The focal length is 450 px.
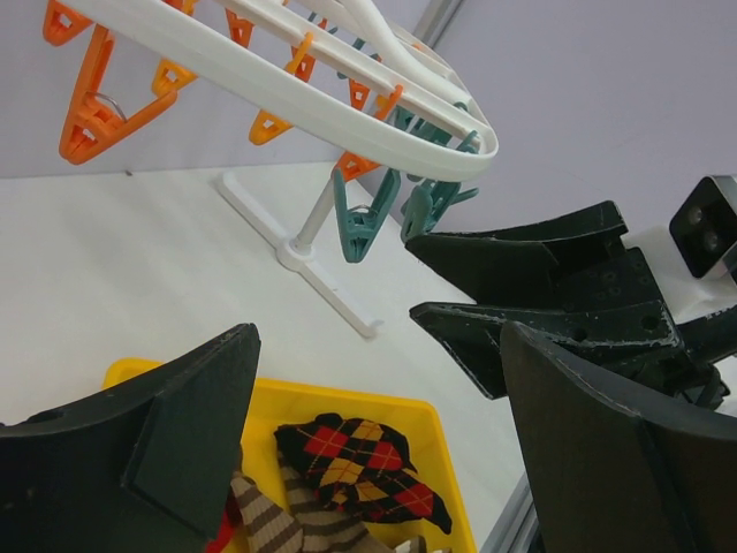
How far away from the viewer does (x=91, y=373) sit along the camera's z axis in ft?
1.458

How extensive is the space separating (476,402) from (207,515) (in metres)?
0.663

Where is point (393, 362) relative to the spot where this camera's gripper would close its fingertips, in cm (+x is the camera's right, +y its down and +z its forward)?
(2.8, 11.0, 53.3)

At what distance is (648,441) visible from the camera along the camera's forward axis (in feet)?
0.226

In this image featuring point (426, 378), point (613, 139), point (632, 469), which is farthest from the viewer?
point (613, 139)

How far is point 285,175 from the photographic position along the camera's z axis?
0.881m

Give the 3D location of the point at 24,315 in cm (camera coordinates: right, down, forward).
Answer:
(-35.3, 3.8, 44.9)

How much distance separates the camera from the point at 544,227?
0.844 feet

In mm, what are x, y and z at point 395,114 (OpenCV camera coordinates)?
(14, -107, 296)

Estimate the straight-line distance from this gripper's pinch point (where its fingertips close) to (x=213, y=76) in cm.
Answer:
10.7

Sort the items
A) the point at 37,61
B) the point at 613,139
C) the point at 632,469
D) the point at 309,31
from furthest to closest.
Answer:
the point at 613,139, the point at 37,61, the point at 309,31, the point at 632,469

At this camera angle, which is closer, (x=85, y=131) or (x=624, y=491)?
(x=624, y=491)

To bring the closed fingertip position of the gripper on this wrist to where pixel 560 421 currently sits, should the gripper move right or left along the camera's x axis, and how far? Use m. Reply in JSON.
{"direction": "right", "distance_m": 0.041}

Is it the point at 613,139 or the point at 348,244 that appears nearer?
the point at 348,244

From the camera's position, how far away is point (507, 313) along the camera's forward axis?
0.727 feet

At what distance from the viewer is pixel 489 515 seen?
22.90 inches

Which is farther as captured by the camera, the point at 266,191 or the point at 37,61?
the point at 266,191

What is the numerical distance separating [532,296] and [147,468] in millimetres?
240

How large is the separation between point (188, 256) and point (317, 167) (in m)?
0.434

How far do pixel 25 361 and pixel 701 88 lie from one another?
0.946 meters

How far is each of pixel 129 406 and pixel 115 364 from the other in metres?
0.378

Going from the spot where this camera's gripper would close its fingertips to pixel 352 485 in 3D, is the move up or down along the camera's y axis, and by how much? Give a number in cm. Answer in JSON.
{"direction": "down", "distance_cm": 19.8}

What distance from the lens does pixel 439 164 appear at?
20.7cm

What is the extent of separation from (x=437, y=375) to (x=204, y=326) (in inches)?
14.23

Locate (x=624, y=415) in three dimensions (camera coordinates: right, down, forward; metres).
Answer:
(0.044, 0.024, 0.078)

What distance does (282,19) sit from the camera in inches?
10.13

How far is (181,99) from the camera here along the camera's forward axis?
63.4 cm
